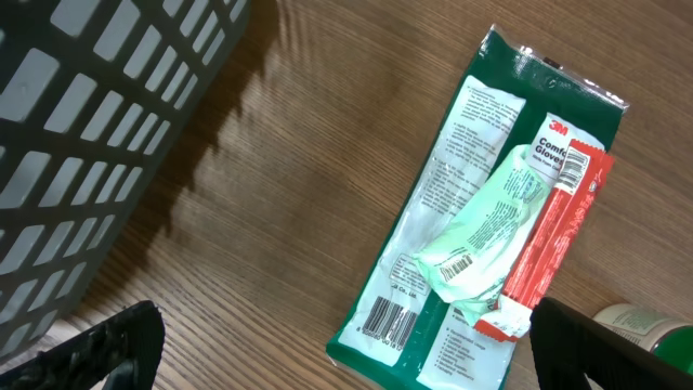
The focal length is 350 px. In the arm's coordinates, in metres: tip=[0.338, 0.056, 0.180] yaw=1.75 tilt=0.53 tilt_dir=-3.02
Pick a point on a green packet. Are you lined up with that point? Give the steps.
Green packet: at (405, 342)
Going straight down, the gripper lands at: (338, 255)
Offset right in the image ≈ 0.052 m
Offset up in the image ≈ -0.065 m
Image right, in the arm's axes = (cos(yaw), sin(yaw)) = (cos(1.75), sin(1.75)) = (-0.178, 0.984)
Image up, in the arm's axes = (-sin(yaw), cos(yaw)) = (-0.984, -0.178)
Move = offset right × image right + offset up × image up = 0.052 × (-0.178, 0.984) + (-0.065) × (-0.984, -0.178) = (0.055, 0.063) m
Goal = tip + move = (0.338, 0.056) + (0.055, 0.063) = (0.393, 0.119) m
Length of the move = √(0.055² + 0.063²) = 0.084 m
Lined up (within 0.02 m)? 0.084 ≥ 0.02, so no
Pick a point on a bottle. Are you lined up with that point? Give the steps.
Bottle: at (663, 334)
Going straight down, the gripper lands at: (338, 255)
Offset right in the image ≈ 0.218 m
Offset up in the image ≈ -0.047 m
Image right, in the arm's axes = (cos(yaw), sin(yaw)) = (cos(1.75), sin(1.75)) = (-0.178, 0.984)
Image up, in the arm's axes = (-sin(yaw), cos(yaw)) = (-0.984, -0.178)
Move = offset right × image right + offset up × image up = 0.218 × (-0.178, 0.984) + (-0.047) × (-0.984, -0.178) = (0.007, 0.223) m
Goal = tip + move = (0.338, 0.056) + (0.007, 0.223) = (0.345, 0.279) m
Length of the move = √(0.007² + 0.223²) = 0.223 m
Lined up (within 0.02 m)? 0.223 ≥ 0.02, so no
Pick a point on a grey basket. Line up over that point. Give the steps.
Grey basket: at (112, 63)
Going straight down, the gripper lands at: (338, 255)
Offset right in the image ≈ -0.112 m
Offset up in the image ≈ 0.102 m
Image right, in the arm's axes = (cos(yaw), sin(yaw)) = (cos(1.75), sin(1.75)) = (-0.178, 0.984)
Image up, in the arm's axes = (-sin(yaw), cos(yaw)) = (-0.984, -0.178)
Move = offset right × image right + offset up × image up = -0.112 × (-0.178, 0.984) + 0.102 × (-0.984, -0.178) = (-0.080, -0.128) m
Goal = tip + move = (0.338, 0.056) + (-0.080, -0.128) = (0.258, -0.072) m
Length of the move = √((-0.080)² + (-0.128)²) = 0.151 m
Already lined up (within 0.02 m)? 0.151 ≥ 0.02, so no
